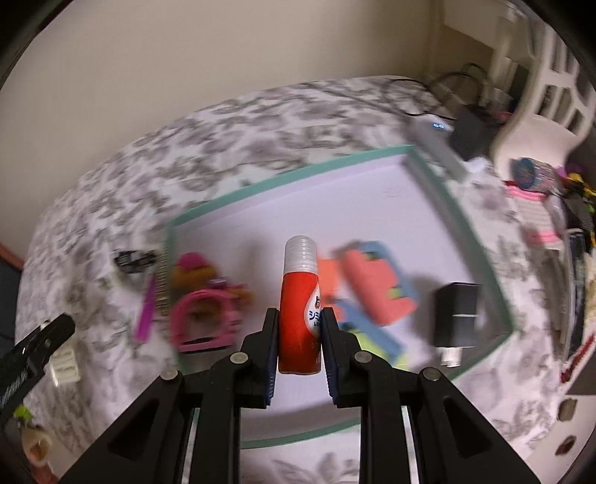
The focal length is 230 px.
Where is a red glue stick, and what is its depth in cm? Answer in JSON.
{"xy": [300, 309], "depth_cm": 10.7}
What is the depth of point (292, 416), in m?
0.160
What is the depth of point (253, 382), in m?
0.068
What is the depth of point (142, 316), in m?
0.207
